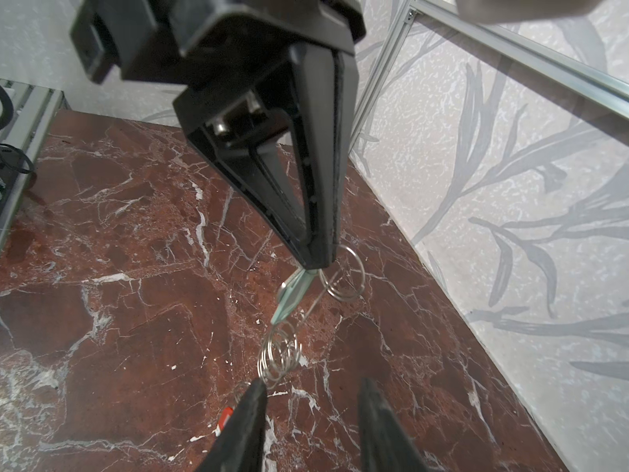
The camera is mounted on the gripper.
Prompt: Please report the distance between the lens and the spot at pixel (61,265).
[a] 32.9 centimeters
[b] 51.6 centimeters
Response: a

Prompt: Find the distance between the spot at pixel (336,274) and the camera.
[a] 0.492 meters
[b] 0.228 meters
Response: a

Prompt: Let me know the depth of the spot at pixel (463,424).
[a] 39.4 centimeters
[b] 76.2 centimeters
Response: a

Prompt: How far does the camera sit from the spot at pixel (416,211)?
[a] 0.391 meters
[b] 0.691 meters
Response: b

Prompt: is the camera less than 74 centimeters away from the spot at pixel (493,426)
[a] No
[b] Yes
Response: b

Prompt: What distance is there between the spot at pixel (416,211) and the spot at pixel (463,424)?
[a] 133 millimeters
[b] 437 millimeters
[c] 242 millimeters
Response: b

